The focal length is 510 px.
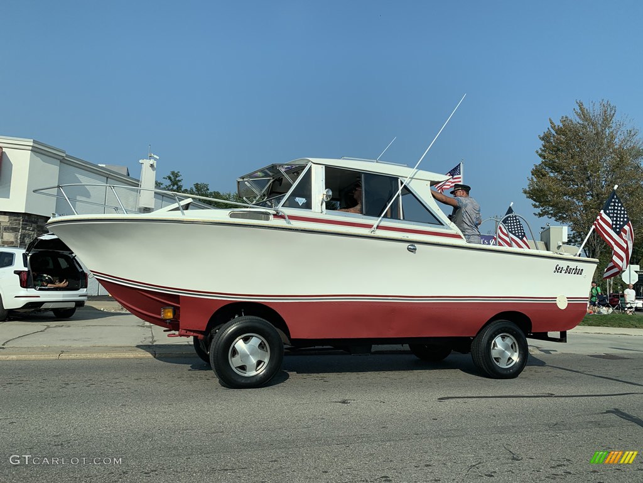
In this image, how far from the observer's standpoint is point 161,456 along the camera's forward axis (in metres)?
3.73

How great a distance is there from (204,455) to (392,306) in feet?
10.6

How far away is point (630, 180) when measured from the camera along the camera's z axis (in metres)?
23.1

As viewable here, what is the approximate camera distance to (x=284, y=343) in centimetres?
622

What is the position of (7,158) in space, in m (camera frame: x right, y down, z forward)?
(-10.00, -2.63, 16.19)

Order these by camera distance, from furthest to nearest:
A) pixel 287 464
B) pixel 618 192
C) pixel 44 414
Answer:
pixel 618 192 > pixel 44 414 > pixel 287 464

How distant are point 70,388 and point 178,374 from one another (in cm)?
134

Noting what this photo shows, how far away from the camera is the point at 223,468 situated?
3.54 m

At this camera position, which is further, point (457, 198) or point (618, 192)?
point (618, 192)

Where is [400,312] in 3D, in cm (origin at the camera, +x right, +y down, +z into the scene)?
(101, 90, 645)

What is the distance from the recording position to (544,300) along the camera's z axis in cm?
733

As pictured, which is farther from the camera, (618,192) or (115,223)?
(618,192)

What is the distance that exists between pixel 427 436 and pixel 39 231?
16535 mm

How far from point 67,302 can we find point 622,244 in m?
12.2

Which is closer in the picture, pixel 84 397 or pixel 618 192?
pixel 84 397

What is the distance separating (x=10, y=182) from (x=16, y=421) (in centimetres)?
1420

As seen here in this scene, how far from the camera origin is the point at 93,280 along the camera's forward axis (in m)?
18.8

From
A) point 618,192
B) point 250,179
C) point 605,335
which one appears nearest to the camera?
point 250,179

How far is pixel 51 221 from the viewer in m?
5.68

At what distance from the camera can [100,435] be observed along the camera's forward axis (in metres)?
4.14

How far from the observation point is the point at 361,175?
21.7ft

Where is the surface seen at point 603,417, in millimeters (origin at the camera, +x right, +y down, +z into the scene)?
(2934, 1824, 5277)

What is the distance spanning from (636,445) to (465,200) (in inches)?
157
